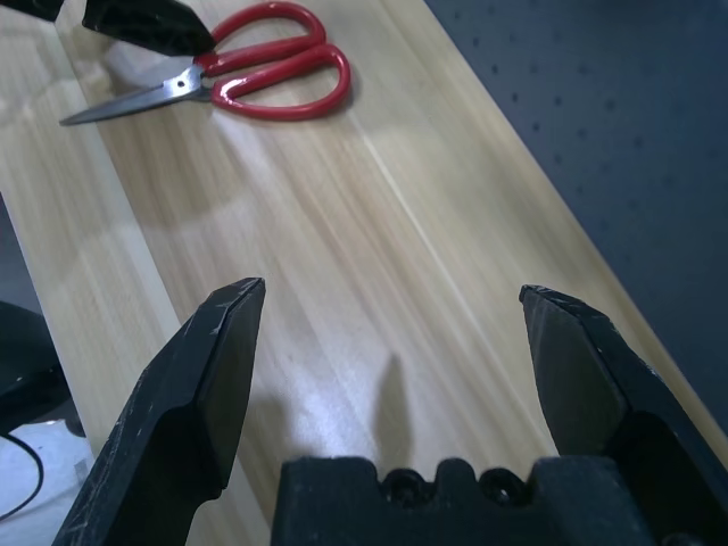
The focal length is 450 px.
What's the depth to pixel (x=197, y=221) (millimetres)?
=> 237 mm
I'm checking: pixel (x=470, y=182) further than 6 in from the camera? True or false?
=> true
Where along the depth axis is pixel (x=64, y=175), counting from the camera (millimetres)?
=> 233 mm
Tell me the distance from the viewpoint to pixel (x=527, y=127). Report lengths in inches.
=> 11.3 in
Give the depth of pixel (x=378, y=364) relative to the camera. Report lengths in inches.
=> 8.9 in
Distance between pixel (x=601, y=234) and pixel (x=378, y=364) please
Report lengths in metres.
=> 0.158 m
